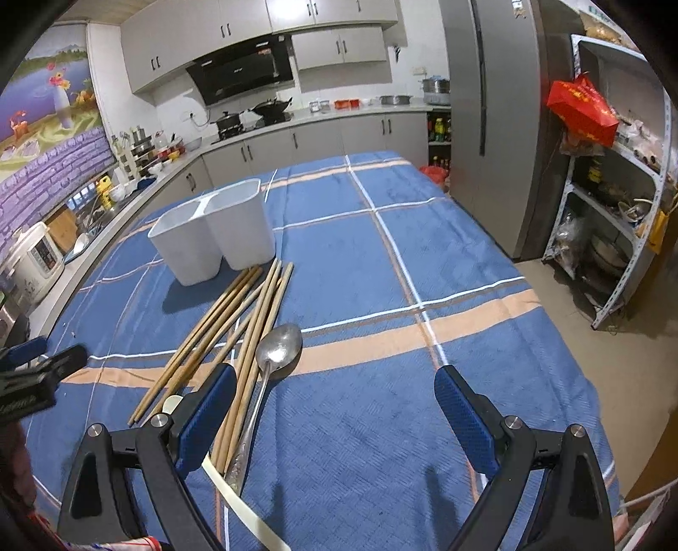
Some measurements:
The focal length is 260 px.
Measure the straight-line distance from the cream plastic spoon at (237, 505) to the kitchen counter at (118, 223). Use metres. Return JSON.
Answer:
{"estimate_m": 1.253}
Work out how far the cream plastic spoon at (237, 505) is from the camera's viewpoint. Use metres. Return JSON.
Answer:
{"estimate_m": 0.130}
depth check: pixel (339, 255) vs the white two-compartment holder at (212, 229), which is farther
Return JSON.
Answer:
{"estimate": "pixel (339, 255)"}
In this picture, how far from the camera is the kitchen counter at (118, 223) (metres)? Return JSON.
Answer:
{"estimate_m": 0.848}
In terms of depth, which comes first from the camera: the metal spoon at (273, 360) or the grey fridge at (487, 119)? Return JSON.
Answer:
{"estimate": "metal spoon"}
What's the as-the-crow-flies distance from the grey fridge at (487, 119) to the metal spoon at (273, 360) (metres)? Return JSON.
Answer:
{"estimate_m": 1.676}
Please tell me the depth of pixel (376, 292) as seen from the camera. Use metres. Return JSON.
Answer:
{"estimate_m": 0.261}
